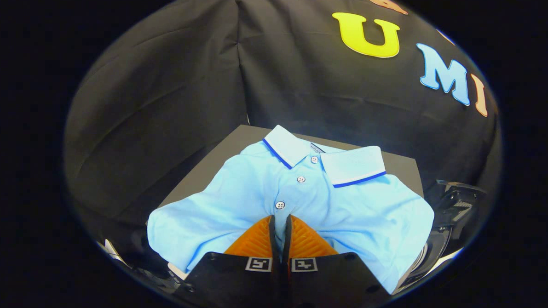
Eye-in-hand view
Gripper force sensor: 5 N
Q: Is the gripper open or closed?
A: The gripper looks closed or almost closed, with its fingers together.
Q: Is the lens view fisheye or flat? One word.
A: Fisheye
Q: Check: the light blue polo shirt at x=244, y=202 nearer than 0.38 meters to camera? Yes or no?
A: yes
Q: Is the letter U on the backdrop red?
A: No, the letter U is yellow.
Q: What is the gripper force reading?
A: 5 N
